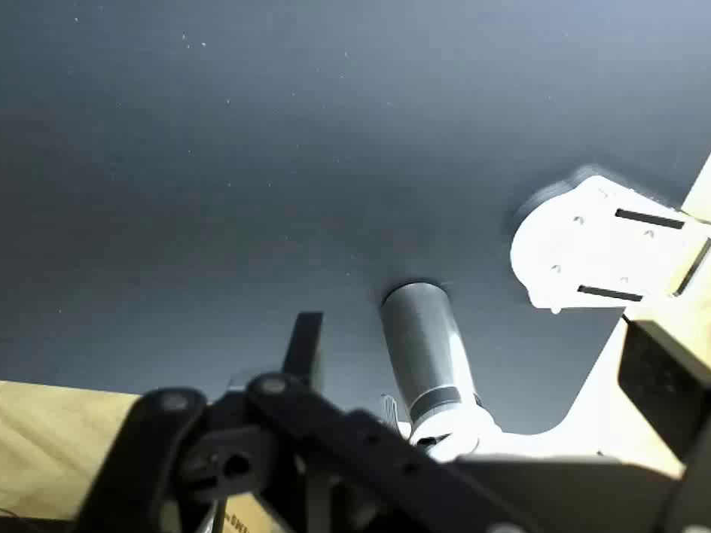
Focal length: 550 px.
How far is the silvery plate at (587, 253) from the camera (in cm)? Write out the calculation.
True size: about 16.8 cm
Opposite edges: (582, 307), (640, 191)
Apparent size = sqrt((640 - 582)^2 + (307 - 191)^2) = 130 px
Depth = focal length * true size / apparent size = 550 * 16.8 / 130 = 71.1 cm
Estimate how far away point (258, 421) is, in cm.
10.8
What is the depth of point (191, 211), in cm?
64.9
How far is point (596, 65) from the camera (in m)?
0.61
